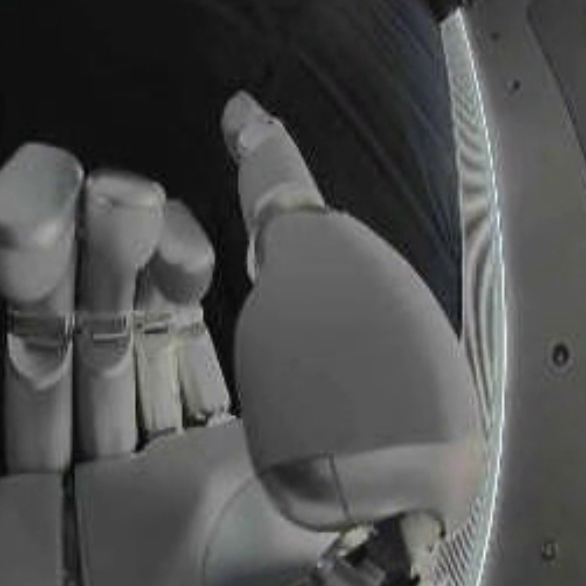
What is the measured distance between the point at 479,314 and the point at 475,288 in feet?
0.385

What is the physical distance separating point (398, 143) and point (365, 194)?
424 millimetres

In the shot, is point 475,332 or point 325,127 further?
point 475,332

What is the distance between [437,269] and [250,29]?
1.222 m

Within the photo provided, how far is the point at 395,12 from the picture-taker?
1652 millimetres

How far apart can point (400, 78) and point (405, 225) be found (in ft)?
2.378

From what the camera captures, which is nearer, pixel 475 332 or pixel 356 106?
pixel 356 106

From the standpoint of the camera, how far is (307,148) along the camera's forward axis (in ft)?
2.989

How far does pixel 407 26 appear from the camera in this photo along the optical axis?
175.9 cm

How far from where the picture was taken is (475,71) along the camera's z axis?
224.2 cm

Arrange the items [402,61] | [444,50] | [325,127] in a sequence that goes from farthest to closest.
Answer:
1. [444,50]
2. [402,61]
3. [325,127]

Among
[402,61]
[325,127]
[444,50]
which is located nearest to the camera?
[325,127]

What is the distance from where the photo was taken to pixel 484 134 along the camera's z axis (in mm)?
2077

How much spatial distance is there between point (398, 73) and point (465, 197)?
778 millimetres

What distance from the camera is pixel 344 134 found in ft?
3.480

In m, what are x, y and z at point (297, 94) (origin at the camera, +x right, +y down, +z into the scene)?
(0.028, -0.495, 0.909)

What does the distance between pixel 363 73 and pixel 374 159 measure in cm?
33.5

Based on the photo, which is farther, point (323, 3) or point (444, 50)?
point (444, 50)

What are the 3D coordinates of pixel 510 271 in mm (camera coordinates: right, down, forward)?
(1353, -62, 1737)

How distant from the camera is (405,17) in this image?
1769mm

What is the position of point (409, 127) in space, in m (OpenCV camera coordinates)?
(0.622, -0.656, 1.483)

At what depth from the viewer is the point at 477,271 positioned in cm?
170.1

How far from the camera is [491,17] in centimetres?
211.4
